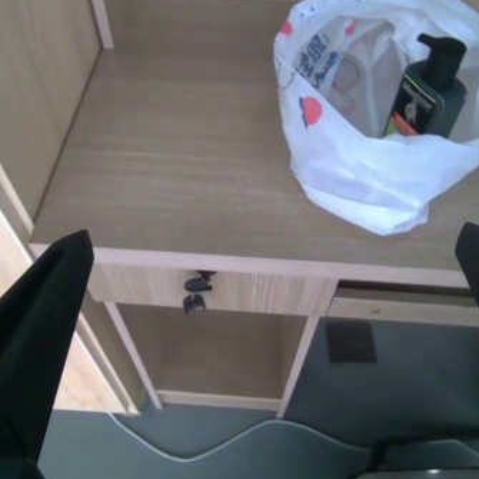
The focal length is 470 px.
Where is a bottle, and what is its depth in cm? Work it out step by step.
Pixel: (431, 97)
Opposite edges: (402, 80), (465, 101)
Size in the image = sqrt((465 - 402)^2 + (101 - 80)^2) = 66 px
True size: about 6.4 cm
Distance = focal length * true size / size in the image = 470 * 6.4 / 66 = 45.6 cm
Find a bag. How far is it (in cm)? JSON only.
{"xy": [373, 178], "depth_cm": 43.4}
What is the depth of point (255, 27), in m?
0.671
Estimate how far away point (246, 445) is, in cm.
104.0
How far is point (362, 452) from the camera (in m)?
1.033
